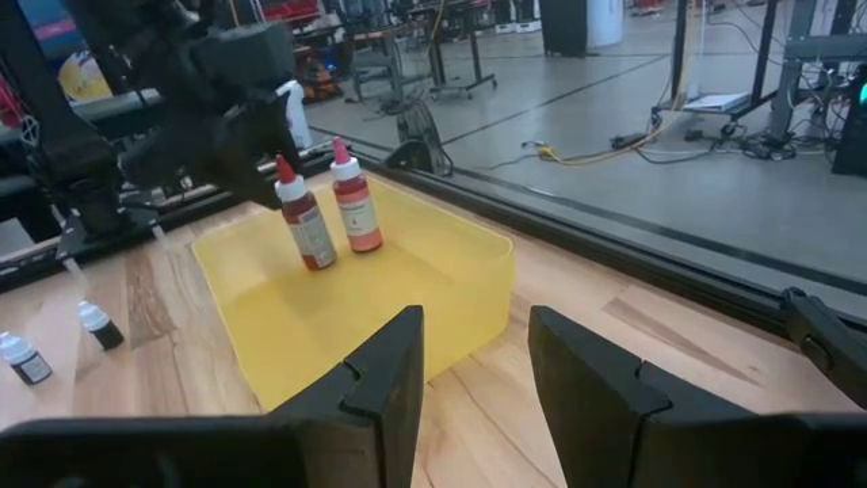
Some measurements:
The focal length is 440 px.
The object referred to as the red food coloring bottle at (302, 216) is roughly 12 cm long.
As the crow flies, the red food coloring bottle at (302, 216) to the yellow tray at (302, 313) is 9 cm.
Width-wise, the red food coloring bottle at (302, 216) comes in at 3 cm.
